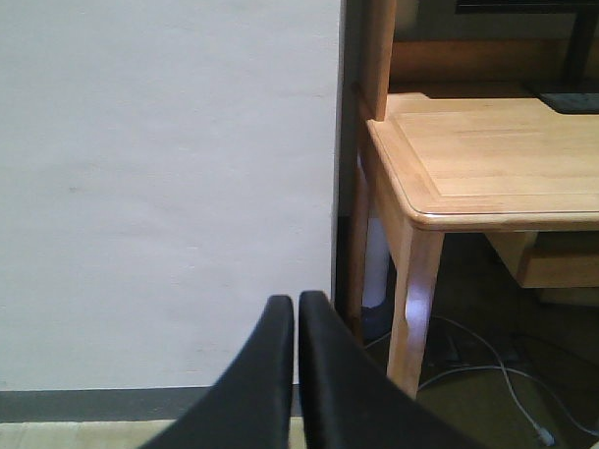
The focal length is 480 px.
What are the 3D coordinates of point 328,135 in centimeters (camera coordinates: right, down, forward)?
(4.8, -14.8, 79.7)

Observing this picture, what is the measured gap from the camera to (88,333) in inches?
40.09

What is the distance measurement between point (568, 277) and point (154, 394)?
89.1cm

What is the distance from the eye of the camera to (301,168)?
2.722 feet

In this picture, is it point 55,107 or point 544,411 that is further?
point 544,411

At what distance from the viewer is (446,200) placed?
1.875 feet

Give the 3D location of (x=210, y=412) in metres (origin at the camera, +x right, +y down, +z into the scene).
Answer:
(-0.013, 0.027, 0.071)

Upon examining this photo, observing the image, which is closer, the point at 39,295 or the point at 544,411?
the point at 39,295

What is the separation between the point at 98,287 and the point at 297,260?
391 mm

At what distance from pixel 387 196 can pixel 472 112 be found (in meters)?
0.270

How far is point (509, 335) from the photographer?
1.414 meters

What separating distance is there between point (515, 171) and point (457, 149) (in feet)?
0.292

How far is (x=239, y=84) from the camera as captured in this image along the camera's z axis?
0.747 m

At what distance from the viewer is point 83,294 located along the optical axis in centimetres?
96.1

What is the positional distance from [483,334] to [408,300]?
89.6 cm

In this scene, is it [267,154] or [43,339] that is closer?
[267,154]

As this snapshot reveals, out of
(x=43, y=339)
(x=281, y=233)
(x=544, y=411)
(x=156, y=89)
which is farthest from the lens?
(x=544, y=411)

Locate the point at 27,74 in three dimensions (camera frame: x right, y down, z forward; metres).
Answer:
(-0.411, -0.228, 0.727)

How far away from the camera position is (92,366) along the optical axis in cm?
107.1

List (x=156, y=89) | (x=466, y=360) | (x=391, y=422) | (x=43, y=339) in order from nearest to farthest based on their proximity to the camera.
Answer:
(x=391, y=422) → (x=156, y=89) → (x=43, y=339) → (x=466, y=360)

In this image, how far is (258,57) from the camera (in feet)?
2.383

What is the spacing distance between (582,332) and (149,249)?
123.3 centimetres

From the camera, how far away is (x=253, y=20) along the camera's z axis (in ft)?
2.287
